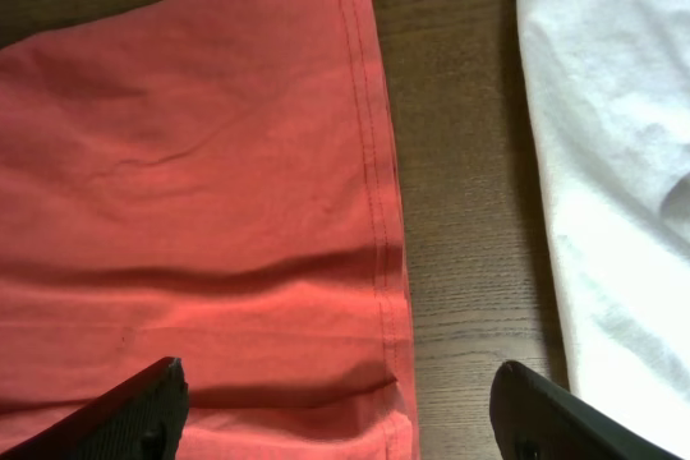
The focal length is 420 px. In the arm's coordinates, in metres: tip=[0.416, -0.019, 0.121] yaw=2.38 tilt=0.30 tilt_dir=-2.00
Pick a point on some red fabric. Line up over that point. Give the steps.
Red fabric: at (168, 216)
Spot straight below the gripper: (364, 259)
Error right in the picture ≈ -0.110 m
Error up in the picture ≈ 0.021 m
Picture right, in the arm's axes = (cos(yaw), sin(yaw)) = (cos(2.38), sin(2.38)) = (-0.724, 0.690)
Picture up, in the arm's axes = (-sin(yaw), cos(yaw)) = (-0.690, -0.724)
Move = error right × picture right + error up × picture up = -0.110 × (-0.724, 0.690) + 0.021 × (-0.690, -0.724) = (0.065, -0.091) m
Goal = tip + move = (0.416, -0.019) + (0.065, -0.091) = (0.481, -0.110) m
Distance to move = √(0.065² + (-0.091)²) = 0.112 m
Lined up before moving (within 0.02 m)? 0.112 ≥ 0.02, so no
